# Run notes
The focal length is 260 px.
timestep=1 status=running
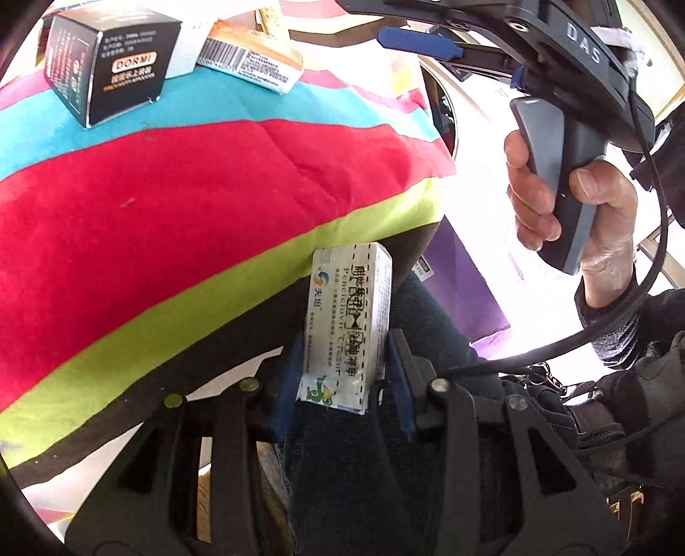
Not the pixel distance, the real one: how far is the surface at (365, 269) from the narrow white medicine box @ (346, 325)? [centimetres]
Looks like 2.6 centimeters.
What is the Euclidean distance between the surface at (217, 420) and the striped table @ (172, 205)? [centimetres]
About 7.5 centimeters, straight-line.
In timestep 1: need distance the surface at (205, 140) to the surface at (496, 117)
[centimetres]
It comes to 62.5 centimeters.
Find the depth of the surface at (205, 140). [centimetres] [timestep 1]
Looks like 9.8 centimeters.
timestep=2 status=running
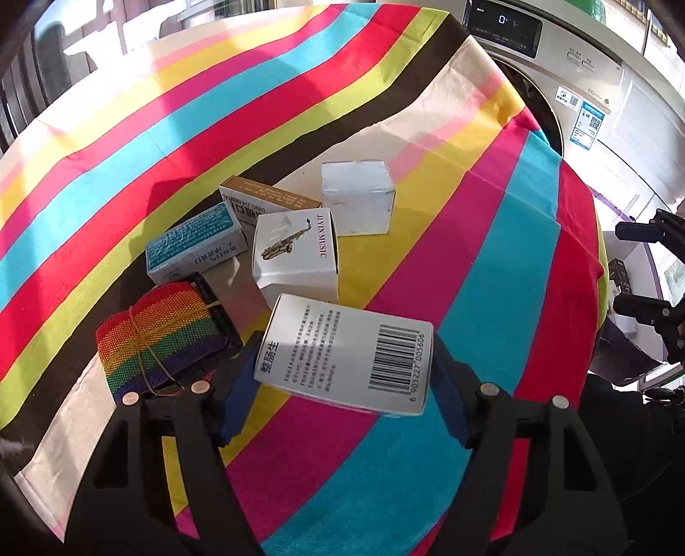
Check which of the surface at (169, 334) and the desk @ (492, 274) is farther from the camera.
The desk @ (492, 274), by depth.
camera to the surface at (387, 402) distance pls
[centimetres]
It's about 8.6 centimeters away.
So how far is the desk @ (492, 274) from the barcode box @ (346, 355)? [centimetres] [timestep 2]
roughly 12.5 centimeters
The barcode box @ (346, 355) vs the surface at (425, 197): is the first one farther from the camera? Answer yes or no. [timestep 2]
no
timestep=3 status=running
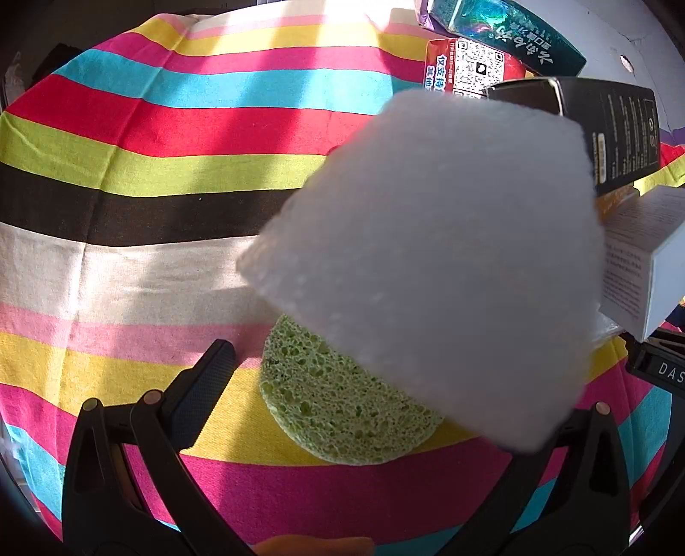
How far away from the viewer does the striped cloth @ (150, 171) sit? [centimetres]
16.3 centimeters from the camera.
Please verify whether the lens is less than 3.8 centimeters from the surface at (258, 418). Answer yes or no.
no
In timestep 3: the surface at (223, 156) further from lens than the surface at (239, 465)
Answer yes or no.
yes
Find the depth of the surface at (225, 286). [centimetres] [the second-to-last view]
It's 15.7 centimeters away.
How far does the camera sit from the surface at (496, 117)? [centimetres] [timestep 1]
It's 46.4 centimeters away.
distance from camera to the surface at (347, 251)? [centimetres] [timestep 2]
17.1 centimeters.
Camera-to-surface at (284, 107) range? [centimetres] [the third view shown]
Its depth is about 21.3 centimeters.
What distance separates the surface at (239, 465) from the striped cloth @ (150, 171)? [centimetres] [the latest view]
My estimate is 21.7 centimeters.
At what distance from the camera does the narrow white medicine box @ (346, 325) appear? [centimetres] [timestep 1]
11.2 centimeters from the camera.
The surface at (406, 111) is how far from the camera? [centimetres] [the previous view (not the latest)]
Around 30.1 centimeters.
